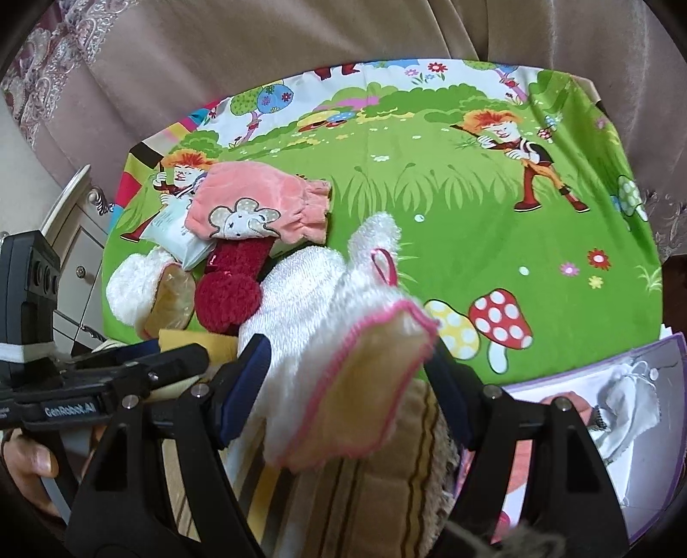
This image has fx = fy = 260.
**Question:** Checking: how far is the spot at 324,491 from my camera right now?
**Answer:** The depth is 10.0 cm.

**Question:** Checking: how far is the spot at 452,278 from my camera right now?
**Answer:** The depth is 22.2 cm.

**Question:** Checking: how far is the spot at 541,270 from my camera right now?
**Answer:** The depth is 20.2 cm.

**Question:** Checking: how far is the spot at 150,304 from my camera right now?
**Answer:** The depth is 21.0 cm.

